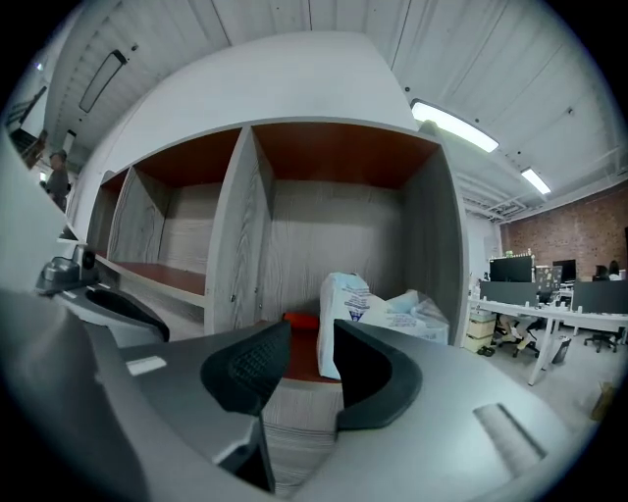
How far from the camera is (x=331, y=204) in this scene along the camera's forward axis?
0.851ft

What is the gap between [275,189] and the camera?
0.260m

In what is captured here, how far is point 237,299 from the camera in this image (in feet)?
0.540

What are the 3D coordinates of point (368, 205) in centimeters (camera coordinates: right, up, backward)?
(10.0, 8.0, -25.6)

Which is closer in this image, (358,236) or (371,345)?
(371,345)

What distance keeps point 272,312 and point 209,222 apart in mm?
222

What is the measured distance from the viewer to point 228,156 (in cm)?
19.8

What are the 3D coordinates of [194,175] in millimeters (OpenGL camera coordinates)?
(-253, 156, -246)

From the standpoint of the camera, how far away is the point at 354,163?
0.206m

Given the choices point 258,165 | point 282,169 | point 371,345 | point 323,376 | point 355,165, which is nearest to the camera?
point 371,345

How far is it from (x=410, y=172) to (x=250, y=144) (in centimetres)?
23.9

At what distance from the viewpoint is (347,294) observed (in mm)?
139

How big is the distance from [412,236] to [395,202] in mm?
82

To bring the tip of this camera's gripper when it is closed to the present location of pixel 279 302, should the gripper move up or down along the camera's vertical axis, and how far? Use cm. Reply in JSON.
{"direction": "down", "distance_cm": 3.9}

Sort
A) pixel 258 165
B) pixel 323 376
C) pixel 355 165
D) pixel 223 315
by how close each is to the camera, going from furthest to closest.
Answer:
pixel 355 165
pixel 258 165
pixel 223 315
pixel 323 376

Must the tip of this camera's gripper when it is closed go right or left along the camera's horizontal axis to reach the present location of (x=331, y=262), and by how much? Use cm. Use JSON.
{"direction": "right", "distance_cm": 3.6}

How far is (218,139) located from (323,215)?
8.07 inches

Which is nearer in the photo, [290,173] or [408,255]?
[408,255]

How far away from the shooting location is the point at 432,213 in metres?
0.163

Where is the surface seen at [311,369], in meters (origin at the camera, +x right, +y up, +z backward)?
(-0.002, -0.119, -0.123)

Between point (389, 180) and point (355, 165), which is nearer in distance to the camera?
point (355, 165)

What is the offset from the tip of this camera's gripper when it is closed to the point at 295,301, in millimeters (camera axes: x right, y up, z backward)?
(-23, -36, -136)

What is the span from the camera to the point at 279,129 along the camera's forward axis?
15.3cm

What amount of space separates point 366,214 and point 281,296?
8.22 inches

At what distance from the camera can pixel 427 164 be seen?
6.48 inches

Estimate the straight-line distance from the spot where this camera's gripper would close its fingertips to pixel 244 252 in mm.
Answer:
118

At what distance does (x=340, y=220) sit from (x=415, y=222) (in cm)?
12.4
